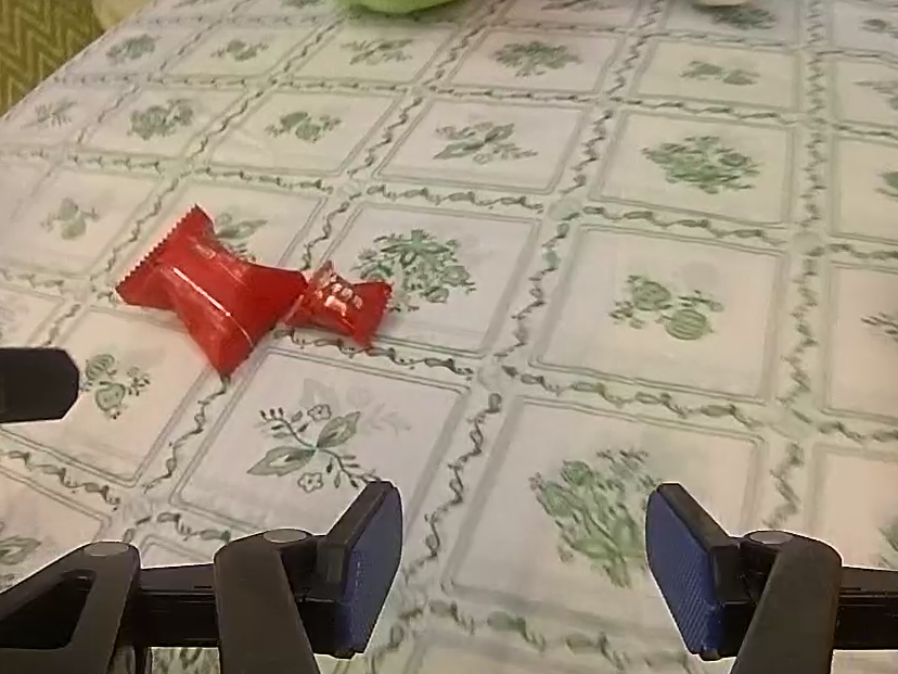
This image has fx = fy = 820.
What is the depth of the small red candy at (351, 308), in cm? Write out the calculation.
Real span ≈ 3.2 cm
Edge pixels: (303, 293), (382, 319)
Apparent span = √((382 − 303)² + (319 − 293)²) = 83 px
Depth = focal length × real span ÷ apparent span = 820 × 3.2 ÷ 83 = 31.6 cm
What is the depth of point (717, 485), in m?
0.240
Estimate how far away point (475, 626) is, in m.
0.215
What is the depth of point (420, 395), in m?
0.279
